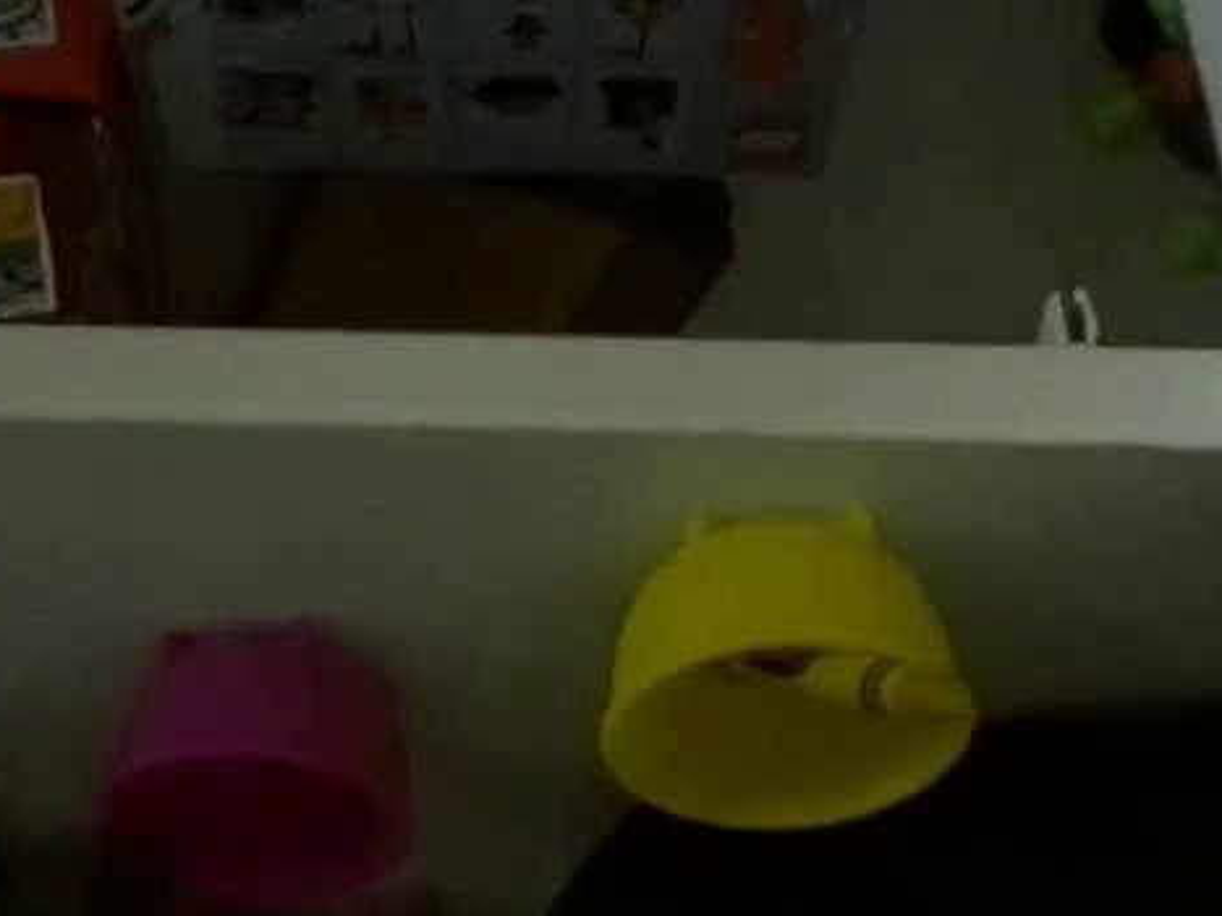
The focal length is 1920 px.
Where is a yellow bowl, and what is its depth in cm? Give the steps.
Location: (775, 595)
Endpoints: (607, 682), (959, 662)
Span in pixels = √((959 - 607)² + (682 - 662)²) = 353 px
True span ≈ 5.5 cm
Distance = focal length · true span / span in pixels = 1920 · 5.5 / 353 = 29.9 cm
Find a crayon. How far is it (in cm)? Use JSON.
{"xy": [877, 684], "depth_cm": 29.7}
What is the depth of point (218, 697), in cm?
34.1
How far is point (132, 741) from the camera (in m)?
0.345
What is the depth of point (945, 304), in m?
0.645
